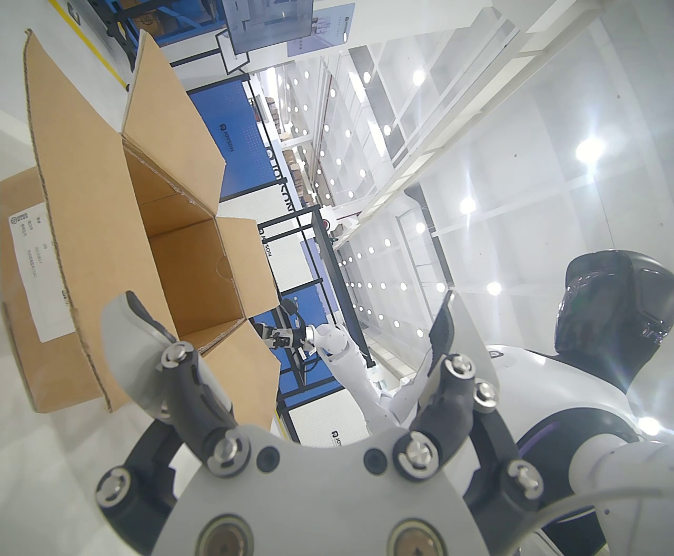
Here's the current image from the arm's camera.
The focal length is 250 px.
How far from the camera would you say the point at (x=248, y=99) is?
327 cm
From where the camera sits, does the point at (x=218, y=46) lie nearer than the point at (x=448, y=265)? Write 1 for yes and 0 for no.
1
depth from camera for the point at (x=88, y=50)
163 cm
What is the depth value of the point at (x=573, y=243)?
361 cm
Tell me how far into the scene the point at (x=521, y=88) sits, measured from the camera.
363 cm
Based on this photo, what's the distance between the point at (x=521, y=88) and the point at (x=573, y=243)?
254 cm
